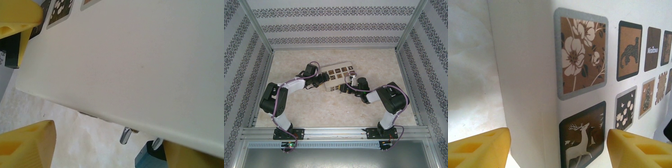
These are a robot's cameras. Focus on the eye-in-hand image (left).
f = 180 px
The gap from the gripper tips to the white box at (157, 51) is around 2.5 inches.
